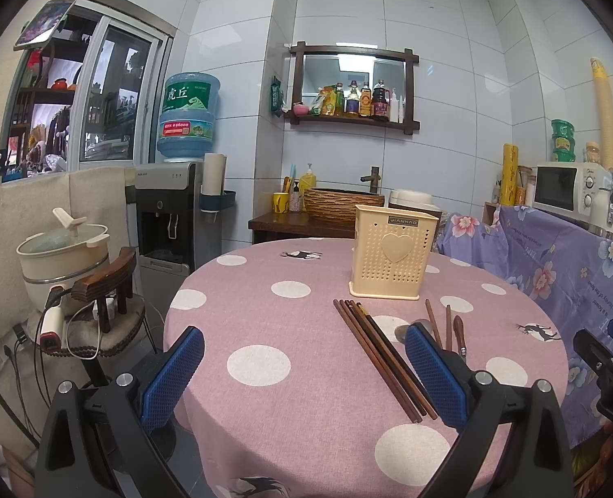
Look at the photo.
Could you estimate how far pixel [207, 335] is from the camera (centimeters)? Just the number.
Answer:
29.6
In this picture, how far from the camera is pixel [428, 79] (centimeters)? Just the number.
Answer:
113.8
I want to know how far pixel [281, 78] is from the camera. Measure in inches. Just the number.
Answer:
46.7
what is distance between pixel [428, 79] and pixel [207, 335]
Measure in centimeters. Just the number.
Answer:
167.8
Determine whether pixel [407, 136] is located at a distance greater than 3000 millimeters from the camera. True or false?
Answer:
false
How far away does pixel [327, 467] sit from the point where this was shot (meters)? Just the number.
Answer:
0.138
